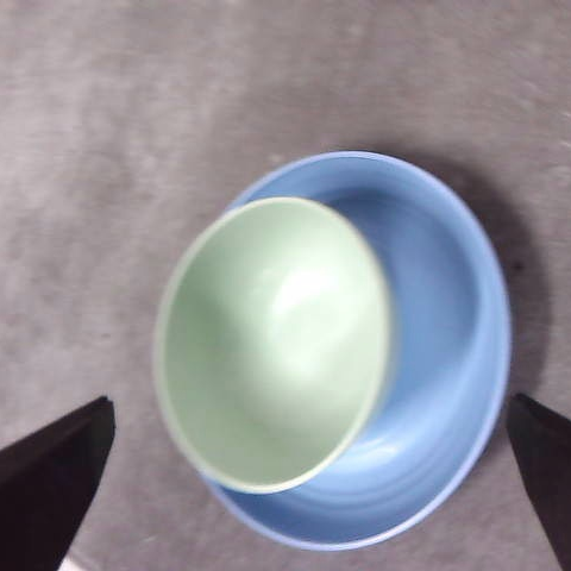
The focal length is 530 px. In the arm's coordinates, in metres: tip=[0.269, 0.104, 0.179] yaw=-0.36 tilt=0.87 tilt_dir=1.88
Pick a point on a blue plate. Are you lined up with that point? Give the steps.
Blue plate: at (424, 443)
Where the gripper would land if it went straight down: (495, 425)
Gap right in the image ≈ -0.042 m
Gap up in the image ≈ -0.008 m
Image right, in the arm's axes = (cos(yaw), sin(yaw)) = (cos(-0.36), sin(-0.36)) = (0.936, -0.352)
Image up, in the arm's axes = (-sin(yaw), cos(yaw)) = (0.352, 0.936)
Move = gap right × image right + gap up × image up = -0.042 × (0.936, -0.352) + (-0.008) × (0.352, 0.936) = (-0.042, 0.007) m
New position = tip + move = (0.269, 0.104) + (-0.042, 0.007) = (0.227, 0.111) m
Distance to move = √((-0.042)² + 0.007²) = 0.043 m
Lined up (within 0.02 m)? 0.043 ≥ 0.02, so no
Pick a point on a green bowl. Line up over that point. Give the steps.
Green bowl: at (273, 327)
Where the gripper would land if it went straight down: (495, 425)
Gap right in the image ≈ -0.129 m
Gap up in the image ≈ 0.056 m
Image right, in the arm's axes = (cos(yaw), sin(yaw)) = (cos(-0.36), sin(-0.36)) = (0.936, -0.352)
Image up, in the arm's axes = (-sin(yaw), cos(yaw)) = (0.352, 0.936)
Move = gap right × image right + gap up × image up = -0.129 × (0.936, -0.352) + 0.056 × (0.352, 0.936) = (-0.101, 0.098) m
New position = tip + move = (0.269, 0.104) + (-0.101, 0.098) = (0.168, 0.202) m
Distance to move = √((-0.101)² + 0.098²) = 0.141 m
Already lined up (within 0.02 m)? 0.141 ≥ 0.02, so no
